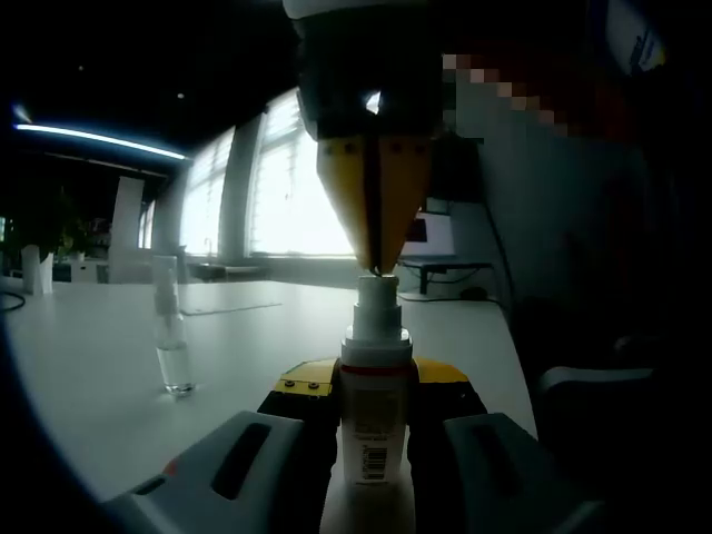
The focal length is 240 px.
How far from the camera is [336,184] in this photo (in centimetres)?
9.2

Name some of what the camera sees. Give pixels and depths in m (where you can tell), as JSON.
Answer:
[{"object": "white pump bottle", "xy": [375, 418], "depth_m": 0.082}, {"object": "clear cover", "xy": [171, 334]}]

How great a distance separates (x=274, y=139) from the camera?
217.5 cm

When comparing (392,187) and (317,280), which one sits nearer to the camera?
(392,187)

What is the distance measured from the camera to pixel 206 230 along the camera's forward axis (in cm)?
269.2

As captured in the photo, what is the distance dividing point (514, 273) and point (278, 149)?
7.477 feet

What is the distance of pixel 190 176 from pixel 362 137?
15.160ft

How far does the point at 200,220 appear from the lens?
9.181 feet

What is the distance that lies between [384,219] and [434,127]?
1.78 inches

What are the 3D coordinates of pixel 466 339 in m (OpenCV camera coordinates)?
(0.167, 0.131, 0.335)

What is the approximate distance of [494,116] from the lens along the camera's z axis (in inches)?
41.76

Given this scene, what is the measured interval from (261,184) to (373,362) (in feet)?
8.09

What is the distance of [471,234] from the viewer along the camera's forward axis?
45.20 inches

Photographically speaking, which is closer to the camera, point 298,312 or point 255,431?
point 255,431

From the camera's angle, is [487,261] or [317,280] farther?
[317,280]

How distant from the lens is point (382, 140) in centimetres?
8.7

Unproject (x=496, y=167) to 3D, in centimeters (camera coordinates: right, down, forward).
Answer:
(72.4, -48.7, 105.7)

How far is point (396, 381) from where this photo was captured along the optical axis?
3.20 inches
